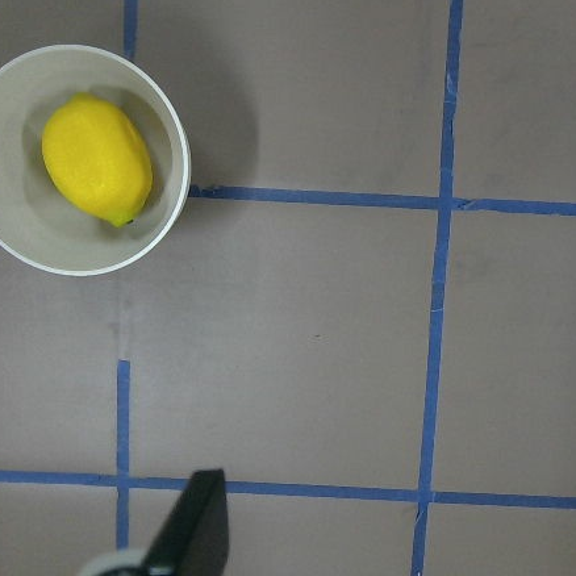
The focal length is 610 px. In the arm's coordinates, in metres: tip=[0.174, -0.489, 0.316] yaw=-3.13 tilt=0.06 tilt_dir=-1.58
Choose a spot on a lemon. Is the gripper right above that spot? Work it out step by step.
Lemon: pixel (99, 167)
Where the gripper would land: (379, 313)
Offset right in the image ~ -0.190 m
Offset up in the image ~ 0.111 m
Image right, in the arm's axes = (cos(yaw), sin(yaw)) = (cos(-3.13), sin(-3.13)) = (-1.000, -0.012)
Image up, in the arm's axes = (-sin(yaw), cos(yaw)) = (0.012, -1.000)
Move = offset right * image right + offset up * image up = -0.190 * (-1.000, -0.012) + 0.111 * (0.012, -1.000) = (0.191, -0.109) m
Target = tip + move = (0.174, -0.489) + (0.191, -0.109) = (0.365, -0.598) m
Length of the move = sqrt(0.191**2 + (-0.109)**2) = 0.220 m
Lined up (within 0.02 m)? 0.220 >= 0.02, so no
